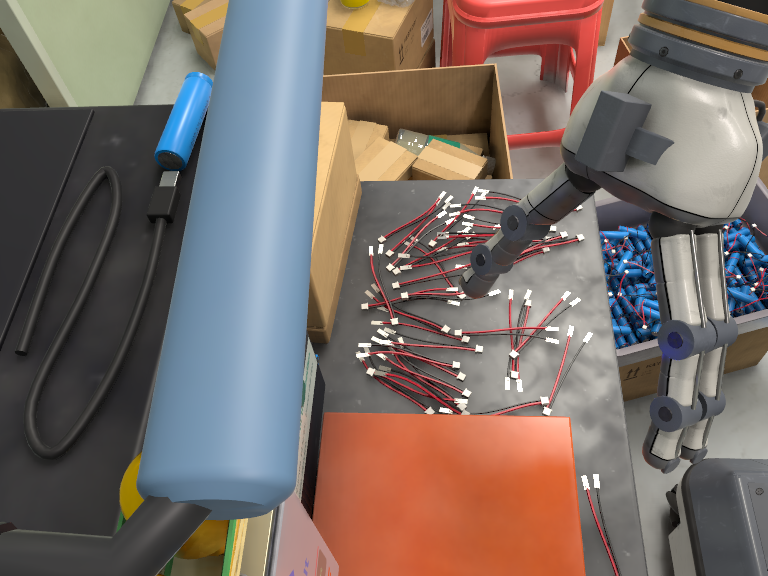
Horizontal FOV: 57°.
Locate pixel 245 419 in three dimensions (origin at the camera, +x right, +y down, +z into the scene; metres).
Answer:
(-0.022, 0.021, 0.111)

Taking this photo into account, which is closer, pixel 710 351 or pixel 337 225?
pixel 710 351

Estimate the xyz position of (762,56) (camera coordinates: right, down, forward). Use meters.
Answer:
(0.151, -0.093, 0.283)

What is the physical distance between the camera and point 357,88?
121.2cm

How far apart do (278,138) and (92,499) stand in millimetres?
151

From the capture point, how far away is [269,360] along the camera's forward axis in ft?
0.386

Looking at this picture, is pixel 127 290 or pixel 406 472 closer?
pixel 127 290

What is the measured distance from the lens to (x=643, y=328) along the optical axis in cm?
111.1

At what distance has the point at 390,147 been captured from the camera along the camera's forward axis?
114.3cm

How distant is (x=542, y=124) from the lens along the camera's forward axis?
1.780 m

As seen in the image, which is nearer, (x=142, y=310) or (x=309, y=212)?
(x=309, y=212)

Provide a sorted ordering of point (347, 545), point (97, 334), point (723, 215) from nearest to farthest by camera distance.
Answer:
point (97, 334)
point (723, 215)
point (347, 545)

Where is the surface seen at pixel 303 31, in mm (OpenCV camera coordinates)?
(-19, -60, 165)

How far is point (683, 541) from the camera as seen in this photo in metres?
1.087

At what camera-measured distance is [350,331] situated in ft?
2.044

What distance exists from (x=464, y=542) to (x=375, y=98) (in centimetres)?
90.9

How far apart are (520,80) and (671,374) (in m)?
1.689

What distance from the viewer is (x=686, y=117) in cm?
29.0

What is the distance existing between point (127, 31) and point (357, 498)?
1.754 m

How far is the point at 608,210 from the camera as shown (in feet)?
4.155

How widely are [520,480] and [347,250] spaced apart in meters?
0.270

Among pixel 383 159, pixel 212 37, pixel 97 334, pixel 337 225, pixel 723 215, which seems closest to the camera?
pixel 97 334

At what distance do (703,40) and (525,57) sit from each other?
1746mm
